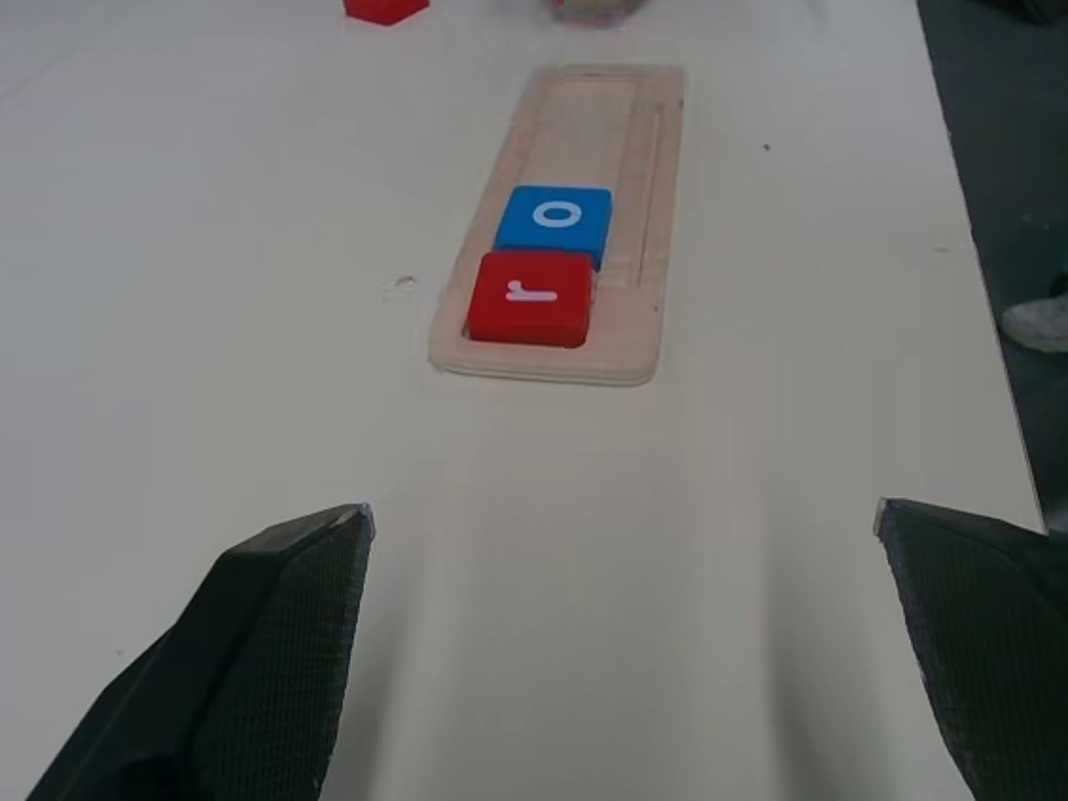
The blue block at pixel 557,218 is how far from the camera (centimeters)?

23.3 centimeters.

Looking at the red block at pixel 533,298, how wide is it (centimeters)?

3.3 centimeters.

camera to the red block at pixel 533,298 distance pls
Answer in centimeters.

20.8 centimeters.

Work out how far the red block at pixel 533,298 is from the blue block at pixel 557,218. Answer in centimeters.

3.9 centimeters.

